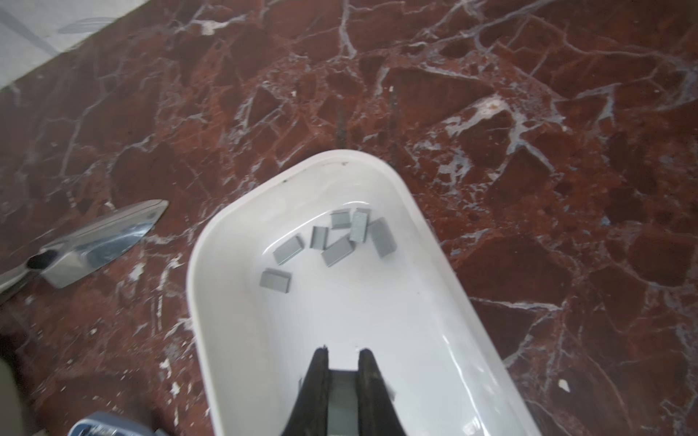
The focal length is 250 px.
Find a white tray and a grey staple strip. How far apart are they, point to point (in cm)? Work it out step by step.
White tray: at (391, 305), depth ≈ 19.5 cm
Grey staple strip: at (289, 249), depth ≈ 22.2 cm
Gap in the image plane ≈ 9.4 cm
Depth gap = 22.2 - 19.5 = 2.7 cm
Distance = √(gap in the image plane² + depth gap²) = √(9.4² + 2.7²) = 9.8 cm
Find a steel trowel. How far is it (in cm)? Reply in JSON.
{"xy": [81, 251], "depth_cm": 27.6}
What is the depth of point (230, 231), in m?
0.194
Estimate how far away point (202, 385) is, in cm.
22.8
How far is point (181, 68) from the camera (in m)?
0.315
